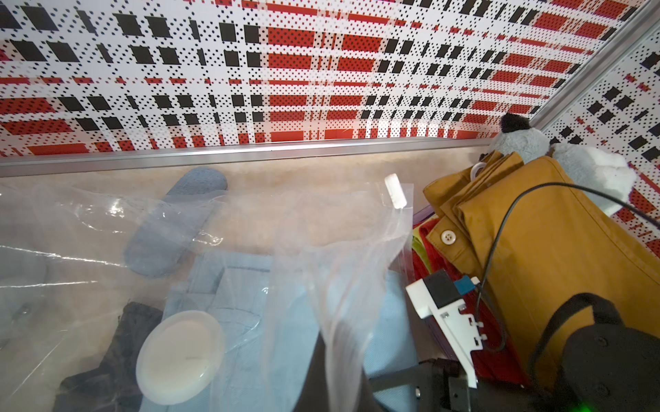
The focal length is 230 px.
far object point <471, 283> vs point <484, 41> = point <484, 41>
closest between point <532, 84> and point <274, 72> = point <274, 72>
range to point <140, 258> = 0.28 meters
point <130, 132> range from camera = 0.39 meters
